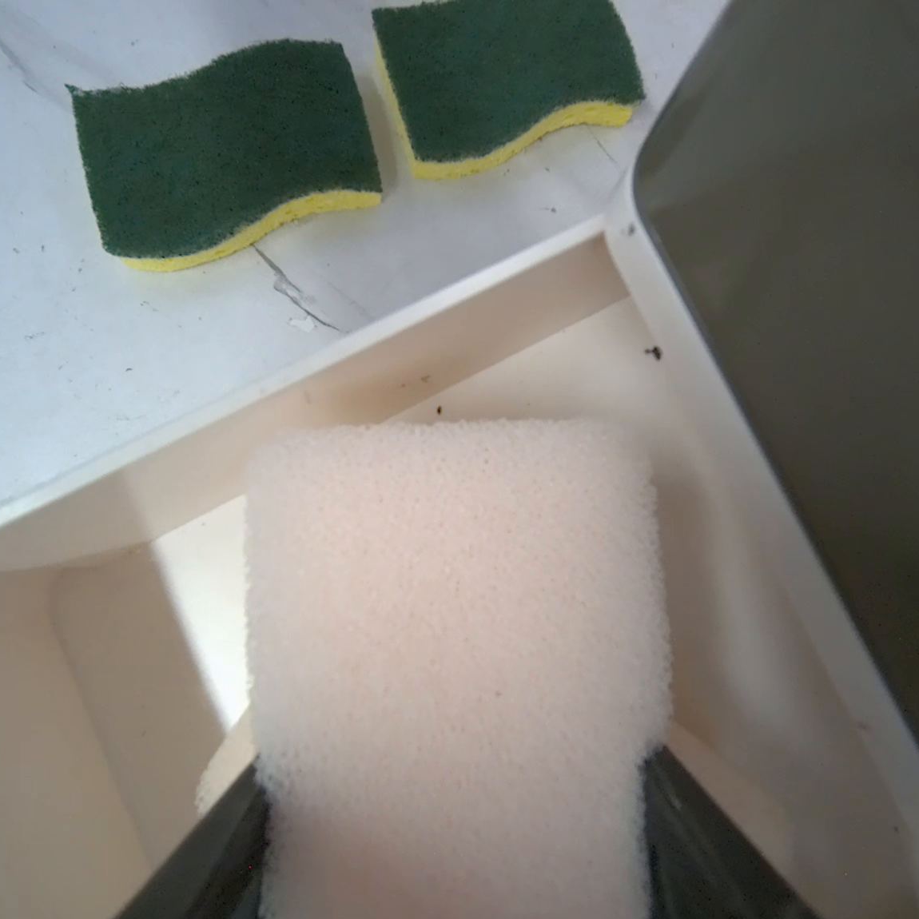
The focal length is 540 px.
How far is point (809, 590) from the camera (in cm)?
8.7
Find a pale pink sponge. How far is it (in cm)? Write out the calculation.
Location: (458, 621)
Edge pixels: (252, 694), (668, 688)
Span in pixels = sqrt((668 - 252)**2 + (694 - 688)**2) = 416 px
Physical span ~ 7.0 cm
Depth = focal length * physical span / span in pixels = 540 * 7.0 / 416 = 9.1 cm
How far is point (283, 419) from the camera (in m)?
0.108
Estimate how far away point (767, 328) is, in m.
0.076
